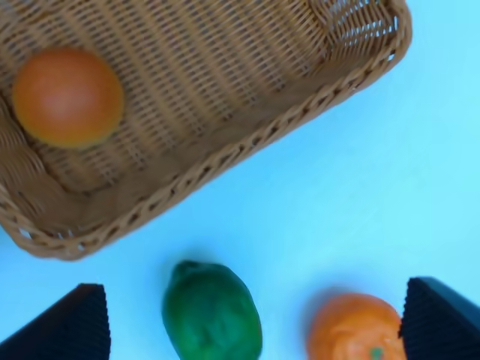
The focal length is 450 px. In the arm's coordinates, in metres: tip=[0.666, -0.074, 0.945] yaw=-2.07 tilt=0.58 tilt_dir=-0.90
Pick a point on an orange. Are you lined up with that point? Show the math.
Orange: at (353, 329)
Where the gripper would land: (176, 262)
Offset right in the picture ≈ 0.112 m
Offset up in the picture ≈ -0.044 m
Picture right, in the arm's axes = (cos(yaw), sin(yaw)) = (cos(-2.07), sin(-2.07)) = (-0.479, -0.878)
Picture up, in the arm's axes = (-sin(yaw), cos(yaw)) = (0.878, -0.479)
Move = offset right · picture right + offset up · picture up = 0.112 · (-0.479, -0.878) + (-0.044) · (0.878, -0.479) = (-0.092, -0.077) m
New position = tip + move = (0.666, -0.074) + (-0.092, -0.077) = (0.574, -0.151) m
Length of the move = √((-0.092)² + (-0.077)²) = 0.120 m
Lined up (within 0.02 m)? 0.120 ≥ 0.02, so no
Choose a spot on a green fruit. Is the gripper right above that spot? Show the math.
Green fruit: at (211, 314)
Where the gripper would land: (176, 262)
Offset right in the picture ≈ 0.018 m
Offset up in the picture ≈ -0.030 m
Picture right, in the arm's axes = (cos(yaw), sin(yaw)) = (cos(-2.07), sin(-2.07)) = (-0.479, -0.878)
Picture up, in the arm's axes = (-sin(yaw), cos(yaw)) = (0.878, -0.479)
Move = offset right · picture right + offset up · picture up = 0.018 · (-0.479, -0.878) + (-0.030) · (0.878, -0.479) = (-0.035, -0.001) m
New position = tip + move = (0.666, -0.074) + (-0.035, -0.001) = (0.631, -0.075) m
Length of the move = √((-0.035)² + (-0.001)²) = 0.035 m
Lined up (within 0.02 m)? 0.035 ≥ 0.02, so no
